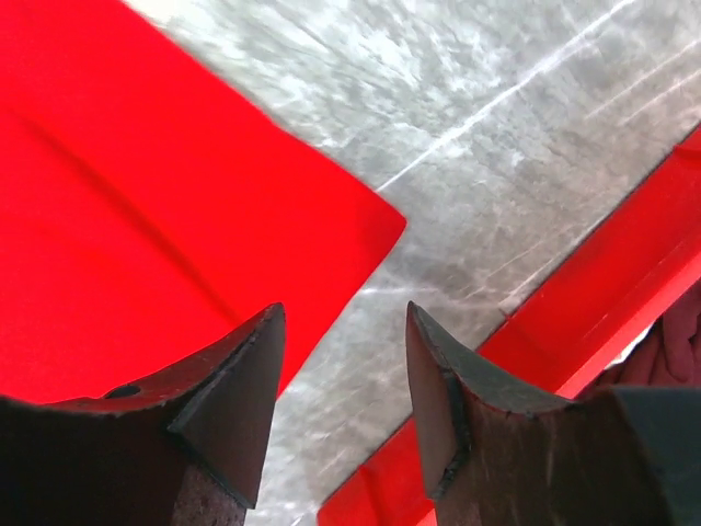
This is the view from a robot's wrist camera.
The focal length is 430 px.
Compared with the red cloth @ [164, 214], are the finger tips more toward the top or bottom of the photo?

Bottom

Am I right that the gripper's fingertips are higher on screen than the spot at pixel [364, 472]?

Yes

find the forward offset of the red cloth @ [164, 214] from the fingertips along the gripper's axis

6.7 centimeters

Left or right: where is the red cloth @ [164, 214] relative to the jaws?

Left

